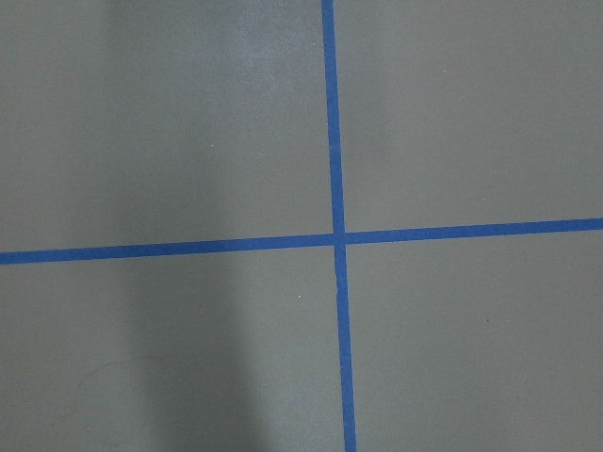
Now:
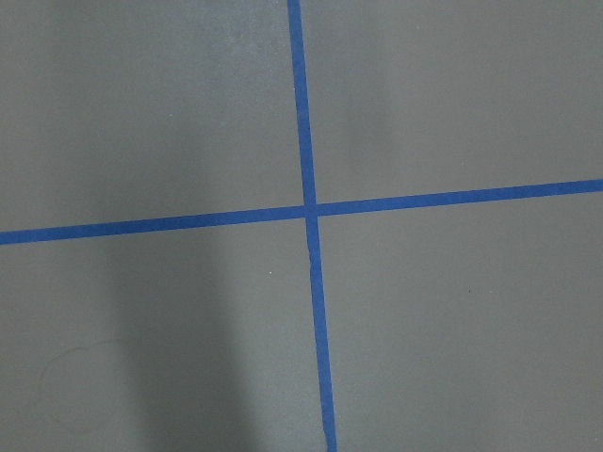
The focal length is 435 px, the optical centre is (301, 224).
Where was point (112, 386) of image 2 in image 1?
[144, 401]
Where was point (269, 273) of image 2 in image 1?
[298, 297]
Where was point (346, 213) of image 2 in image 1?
[372, 242]
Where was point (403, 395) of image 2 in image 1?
[422, 418]
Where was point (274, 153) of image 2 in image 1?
[306, 184]
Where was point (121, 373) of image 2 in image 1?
[153, 388]
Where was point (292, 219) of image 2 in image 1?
[321, 247]
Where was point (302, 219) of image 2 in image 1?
[331, 247]
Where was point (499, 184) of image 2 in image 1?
[518, 219]
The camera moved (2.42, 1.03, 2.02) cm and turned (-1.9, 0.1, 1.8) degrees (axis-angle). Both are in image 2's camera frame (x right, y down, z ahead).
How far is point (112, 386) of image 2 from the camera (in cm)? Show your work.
Same point in image 1: (144, 401)
Lens distortion: small
With the camera's turn undone = (144, 401) rotated by (1.9, -0.1, -1.8) degrees = (151, 389)
Parallax in x = 151 − 112 = 39 px
Pixels from centre = 151 − 301 = -150 px
Depth = (focal length × move right − pixels from centre × move ahead) ÷ parallax = (435 × 2.42 − (-150) × 2.02) ÷ 39 = (1052.7 − (-303)) ÷ 39 = 1355.7 ÷ 39 = 34.8 cm
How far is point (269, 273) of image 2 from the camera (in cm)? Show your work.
Same point in image 1: (298, 297)
Lens distortion: small
With the camera's turn undone = (298, 297) rotated by (1.9, -0.1, -1.8) degrees = (299, 282)
Parallax in x = 299 − 269 = 30 px
Pixels from centre = 299 − 301 = -2 px
Depth = (focal length × move right − pixels from centre × move ahead) ÷ parallax = (435 × 2.42 − (-2) × 2.02) ÷ 30 = (1052.7 − (-4.04)) ÷ 30 = 1056.74 ÷ 30 = 35.2 cm
